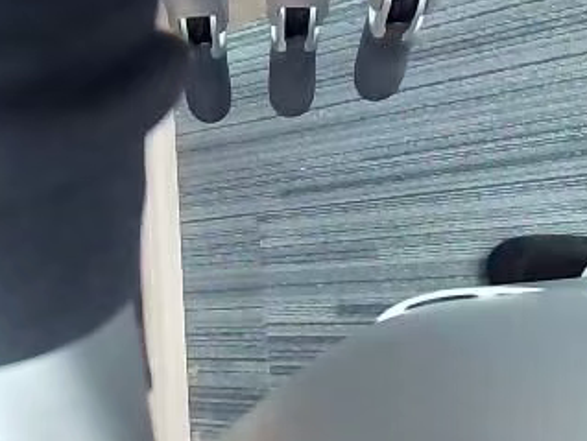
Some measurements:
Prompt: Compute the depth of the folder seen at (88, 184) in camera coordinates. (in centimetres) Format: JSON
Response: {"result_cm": null}

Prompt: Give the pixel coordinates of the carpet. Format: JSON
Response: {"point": [536, 45]}

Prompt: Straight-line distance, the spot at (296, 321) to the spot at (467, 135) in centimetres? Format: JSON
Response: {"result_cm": 29}

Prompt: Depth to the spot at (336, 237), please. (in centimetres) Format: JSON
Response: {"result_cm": 67}

